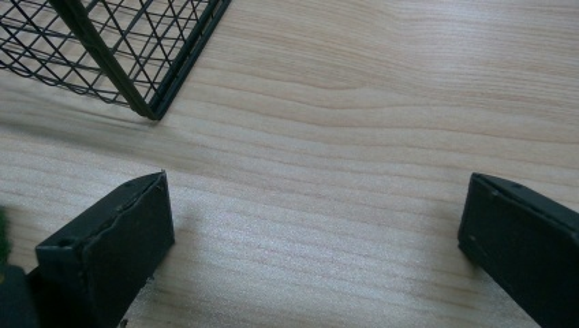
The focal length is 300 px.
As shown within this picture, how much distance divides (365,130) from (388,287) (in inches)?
2.20

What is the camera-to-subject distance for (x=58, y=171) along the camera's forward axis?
0.107 metres

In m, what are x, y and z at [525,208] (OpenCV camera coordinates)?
(0.051, 0.010, 0.064)

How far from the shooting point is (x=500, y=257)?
0.071 m

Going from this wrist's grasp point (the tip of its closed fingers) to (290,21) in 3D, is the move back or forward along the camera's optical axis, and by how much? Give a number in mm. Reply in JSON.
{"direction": "forward", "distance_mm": 29}

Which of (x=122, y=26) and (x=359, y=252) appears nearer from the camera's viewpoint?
(x=359, y=252)

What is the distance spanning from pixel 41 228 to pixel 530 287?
0.456 ft

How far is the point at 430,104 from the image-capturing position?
0.119 m

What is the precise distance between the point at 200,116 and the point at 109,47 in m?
0.060

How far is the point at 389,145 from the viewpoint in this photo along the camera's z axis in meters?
0.111

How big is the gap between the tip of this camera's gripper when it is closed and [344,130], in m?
0.023

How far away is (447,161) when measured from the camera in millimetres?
108

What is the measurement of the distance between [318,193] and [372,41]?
0.257 feet

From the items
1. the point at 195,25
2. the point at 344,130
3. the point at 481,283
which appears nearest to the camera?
the point at 481,283

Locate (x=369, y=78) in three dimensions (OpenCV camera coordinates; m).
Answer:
(0.034, -0.036, 0.125)

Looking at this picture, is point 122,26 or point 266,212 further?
point 122,26

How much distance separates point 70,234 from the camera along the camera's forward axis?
53mm

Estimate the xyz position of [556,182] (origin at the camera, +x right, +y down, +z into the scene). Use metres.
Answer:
(0.095, 0.007, 0.104)

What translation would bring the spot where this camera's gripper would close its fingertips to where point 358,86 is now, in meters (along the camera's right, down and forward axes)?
(0.020, -0.039, 0.011)

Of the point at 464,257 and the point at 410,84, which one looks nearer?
the point at 464,257

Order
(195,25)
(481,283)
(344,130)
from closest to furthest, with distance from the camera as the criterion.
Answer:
(481,283) → (344,130) → (195,25)

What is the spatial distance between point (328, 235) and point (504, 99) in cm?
9.3

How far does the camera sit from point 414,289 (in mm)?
89

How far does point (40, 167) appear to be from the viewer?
0.108m

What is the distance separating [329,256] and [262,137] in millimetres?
49

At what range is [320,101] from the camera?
120 millimetres

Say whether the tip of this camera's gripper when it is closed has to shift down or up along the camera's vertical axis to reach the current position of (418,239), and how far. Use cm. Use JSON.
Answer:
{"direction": "down", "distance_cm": 1.8}
